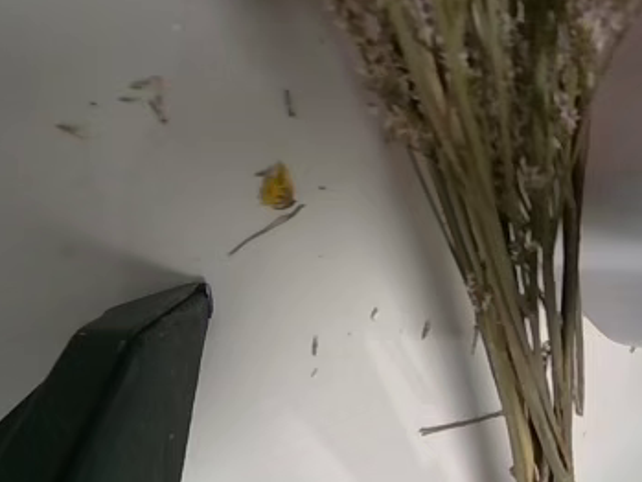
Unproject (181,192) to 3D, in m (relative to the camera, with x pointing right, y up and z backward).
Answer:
(-0.020, 0.007, -0.106)

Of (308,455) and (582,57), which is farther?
(308,455)

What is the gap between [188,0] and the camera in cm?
10.2

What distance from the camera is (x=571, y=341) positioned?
0.372 ft

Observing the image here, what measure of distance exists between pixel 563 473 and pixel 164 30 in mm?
98

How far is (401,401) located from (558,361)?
3.5 centimetres

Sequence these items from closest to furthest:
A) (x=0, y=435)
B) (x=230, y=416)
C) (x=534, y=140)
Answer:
(x=0, y=435), (x=534, y=140), (x=230, y=416)

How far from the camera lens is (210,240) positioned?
11.0 centimetres

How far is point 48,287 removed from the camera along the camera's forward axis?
0.098m

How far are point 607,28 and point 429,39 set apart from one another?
21 mm

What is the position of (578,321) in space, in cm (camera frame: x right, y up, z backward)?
(4.1, -1.3, -11.2)

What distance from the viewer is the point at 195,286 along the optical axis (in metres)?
0.103

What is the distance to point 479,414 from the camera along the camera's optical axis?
15.1cm

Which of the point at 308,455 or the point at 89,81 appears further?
the point at 308,455

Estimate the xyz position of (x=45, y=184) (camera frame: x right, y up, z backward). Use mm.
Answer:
(-35, 7, -96)

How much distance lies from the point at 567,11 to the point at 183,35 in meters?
0.051

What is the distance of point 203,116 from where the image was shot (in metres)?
0.106

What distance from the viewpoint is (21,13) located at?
0.299ft

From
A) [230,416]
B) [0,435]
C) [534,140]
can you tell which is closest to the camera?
[0,435]

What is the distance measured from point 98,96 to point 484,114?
5.0 cm

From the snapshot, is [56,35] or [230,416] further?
[230,416]

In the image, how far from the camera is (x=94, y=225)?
100mm

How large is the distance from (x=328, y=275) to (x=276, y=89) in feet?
0.105
